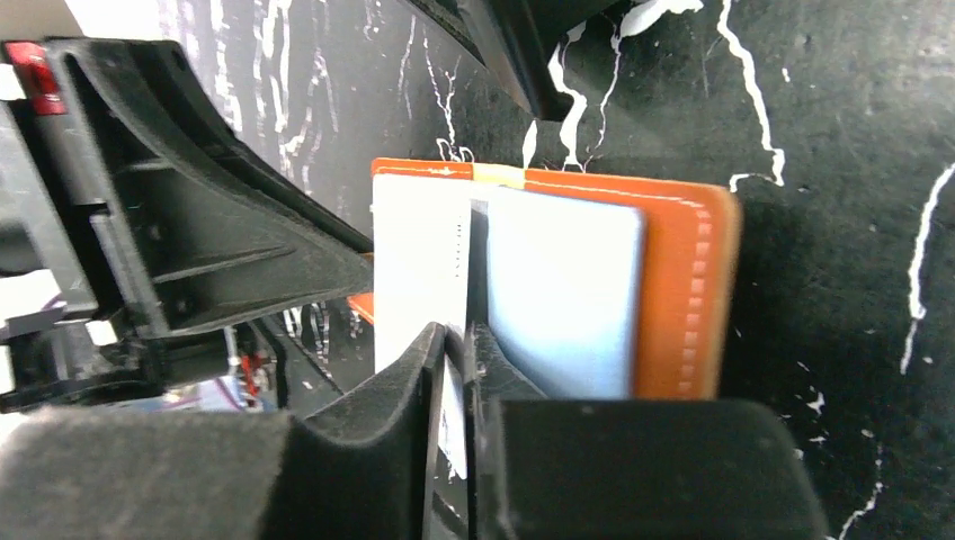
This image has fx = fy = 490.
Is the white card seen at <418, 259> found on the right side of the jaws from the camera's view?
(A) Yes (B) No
B
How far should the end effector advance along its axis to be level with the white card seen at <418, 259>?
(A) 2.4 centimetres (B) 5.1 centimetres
A
